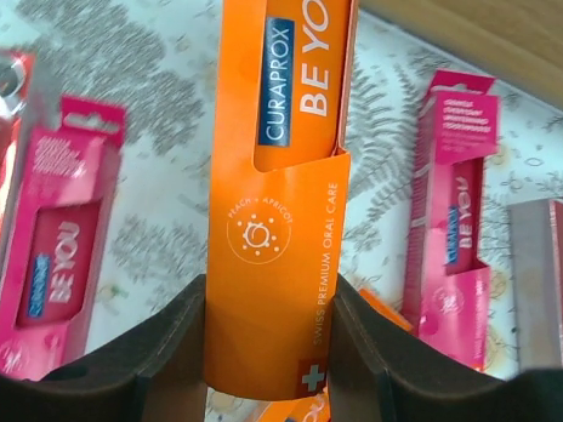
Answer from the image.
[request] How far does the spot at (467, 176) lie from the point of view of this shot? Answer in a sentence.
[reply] The distance from the camera to the spot at (467, 176) is 26.8cm.
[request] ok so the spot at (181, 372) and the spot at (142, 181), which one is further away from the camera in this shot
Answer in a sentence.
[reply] Looking at the spot at (181, 372) and the spot at (142, 181), the one further back is the spot at (142, 181).
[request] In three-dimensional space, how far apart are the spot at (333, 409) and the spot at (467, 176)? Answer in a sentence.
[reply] The direct distance between the spot at (333, 409) and the spot at (467, 176) works out to 18.8cm.
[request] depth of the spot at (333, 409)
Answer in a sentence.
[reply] The spot at (333, 409) lies at roughly 11.9cm from the camera.
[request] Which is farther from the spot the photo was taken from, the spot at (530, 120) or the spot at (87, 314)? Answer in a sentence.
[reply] Comparing the spot at (87, 314) and the spot at (530, 120), the more distant object is the spot at (530, 120).
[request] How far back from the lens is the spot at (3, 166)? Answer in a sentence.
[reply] The distance between the camera and the spot at (3, 166) comes out to 23.3cm.
